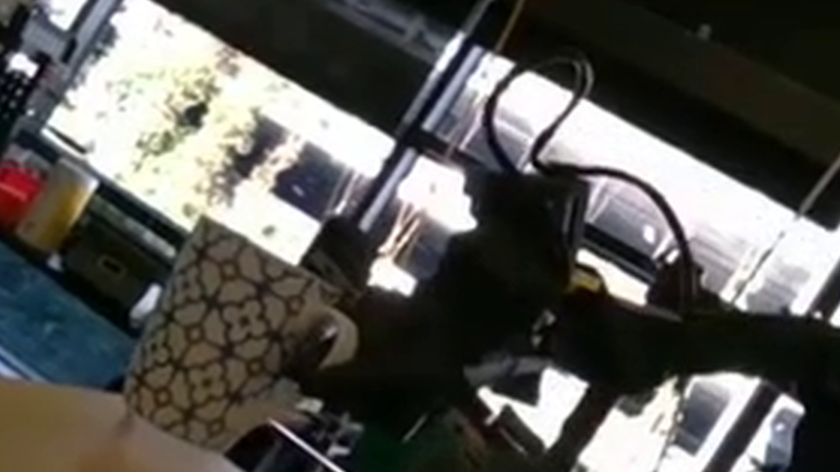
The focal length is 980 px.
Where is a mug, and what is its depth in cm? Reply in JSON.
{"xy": [242, 311], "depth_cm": 48.5}
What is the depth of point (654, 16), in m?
3.10
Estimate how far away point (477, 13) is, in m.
3.32
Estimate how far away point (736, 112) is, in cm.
302.0
